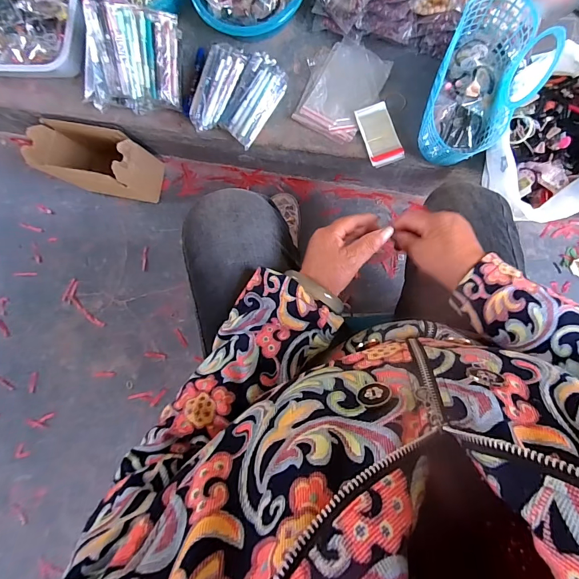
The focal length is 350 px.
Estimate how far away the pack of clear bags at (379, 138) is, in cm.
70.2
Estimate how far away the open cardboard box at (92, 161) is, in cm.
82.0
